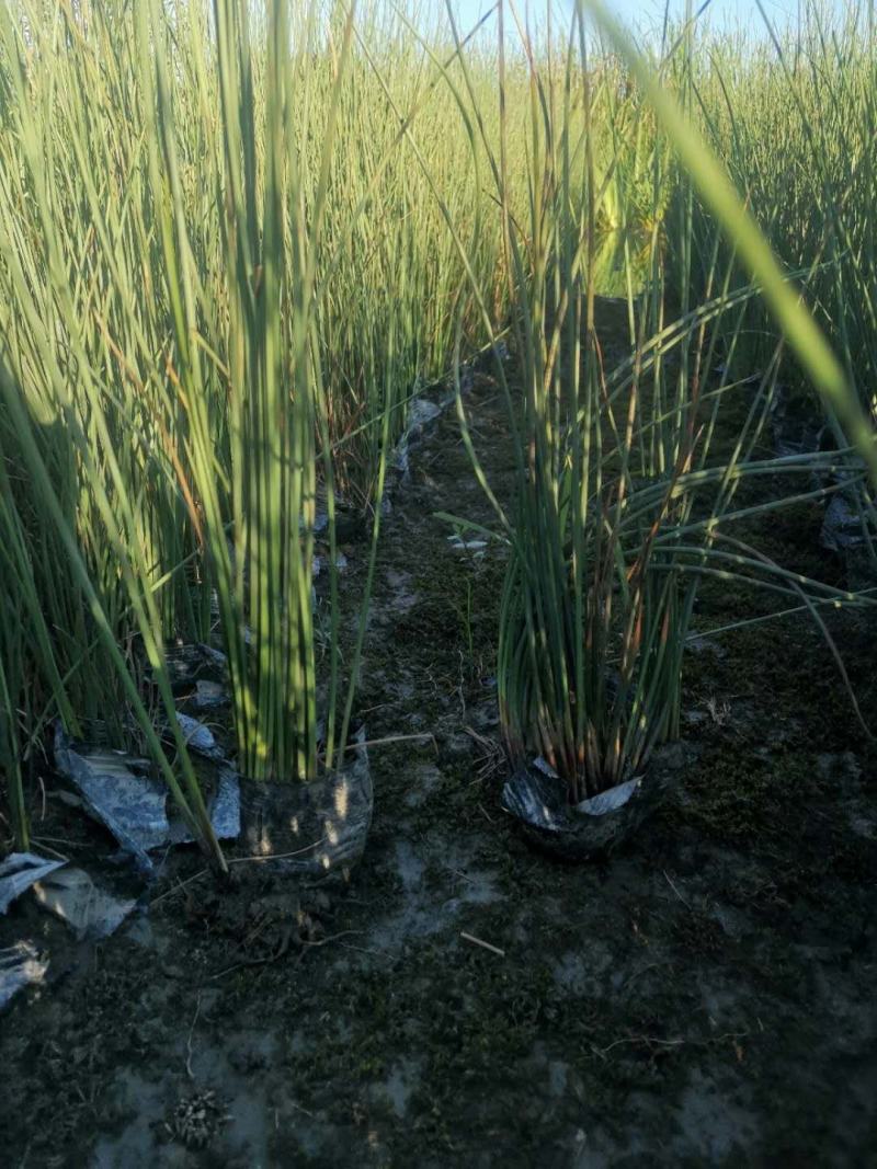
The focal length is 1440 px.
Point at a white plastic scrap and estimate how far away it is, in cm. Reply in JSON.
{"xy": [144, 792], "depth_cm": 134.9}
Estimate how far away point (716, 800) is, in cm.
140.7
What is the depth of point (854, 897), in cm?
129.3
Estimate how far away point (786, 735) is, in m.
1.514
